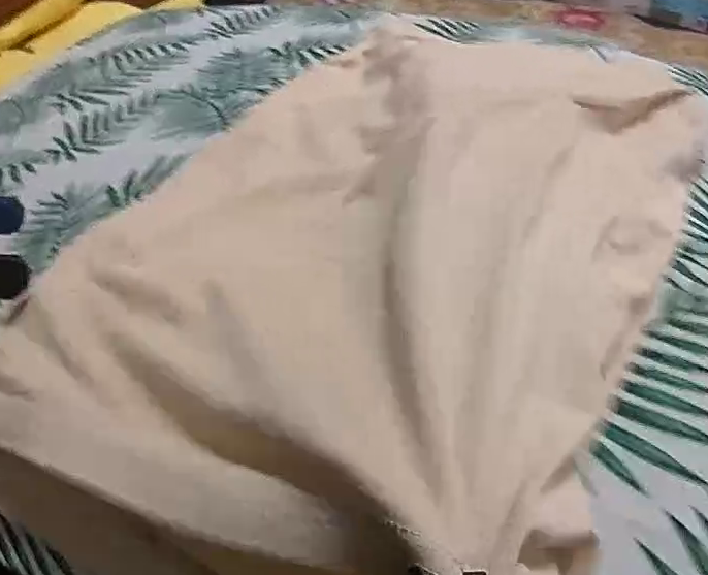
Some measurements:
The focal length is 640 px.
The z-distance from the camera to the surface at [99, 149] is 40.4 cm.
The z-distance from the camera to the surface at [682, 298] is 24.7 cm.
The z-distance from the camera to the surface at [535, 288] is 21.4 cm.
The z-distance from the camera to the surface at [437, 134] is 27.1 cm.
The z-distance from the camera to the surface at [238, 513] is 15.1 cm.
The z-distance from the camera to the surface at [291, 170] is 31.5 cm.
